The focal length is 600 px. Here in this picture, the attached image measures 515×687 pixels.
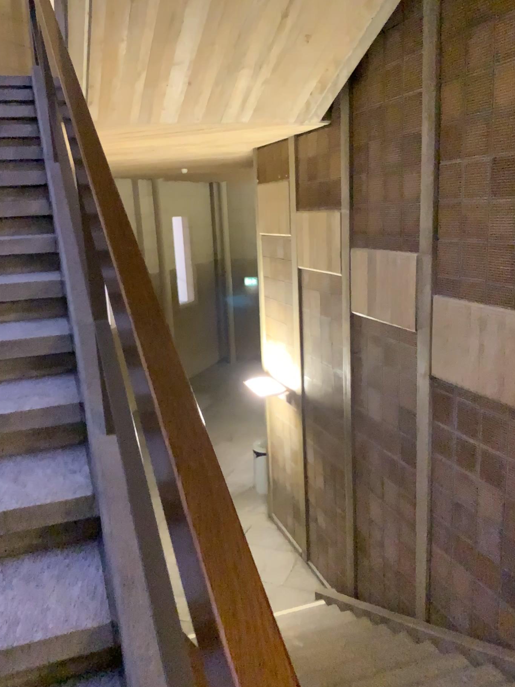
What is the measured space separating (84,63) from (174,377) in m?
4.06

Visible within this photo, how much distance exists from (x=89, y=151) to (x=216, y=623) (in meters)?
1.03

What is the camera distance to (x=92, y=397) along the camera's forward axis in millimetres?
1667

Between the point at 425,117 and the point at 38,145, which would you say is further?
the point at 425,117

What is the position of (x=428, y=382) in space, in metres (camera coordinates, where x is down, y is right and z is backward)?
(0.29, 1.27, -4.49)

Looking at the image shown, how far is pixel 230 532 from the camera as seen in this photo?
52 cm

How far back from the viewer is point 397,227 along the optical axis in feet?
15.1

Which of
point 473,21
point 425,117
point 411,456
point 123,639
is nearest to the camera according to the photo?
point 123,639

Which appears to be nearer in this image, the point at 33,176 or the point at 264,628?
the point at 264,628

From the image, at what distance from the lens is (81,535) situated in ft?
5.33

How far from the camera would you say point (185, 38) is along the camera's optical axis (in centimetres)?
403

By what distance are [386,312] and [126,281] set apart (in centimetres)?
419

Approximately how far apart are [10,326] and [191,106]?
10.6ft

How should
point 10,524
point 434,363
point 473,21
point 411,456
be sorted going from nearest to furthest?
point 10,524 < point 473,21 < point 434,363 < point 411,456

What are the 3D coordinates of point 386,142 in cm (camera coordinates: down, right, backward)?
(-153, 98, -460)

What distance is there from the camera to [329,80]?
4.80 m

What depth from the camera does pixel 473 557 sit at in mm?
4167

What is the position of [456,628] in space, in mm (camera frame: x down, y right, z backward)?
(2079, 1454, -4419)

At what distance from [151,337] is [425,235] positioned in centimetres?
382

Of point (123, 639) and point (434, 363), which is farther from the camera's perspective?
point (434, 363)

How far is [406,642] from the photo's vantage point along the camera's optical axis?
15.1 feet

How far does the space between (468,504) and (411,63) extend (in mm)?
3090

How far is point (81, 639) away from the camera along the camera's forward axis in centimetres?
138
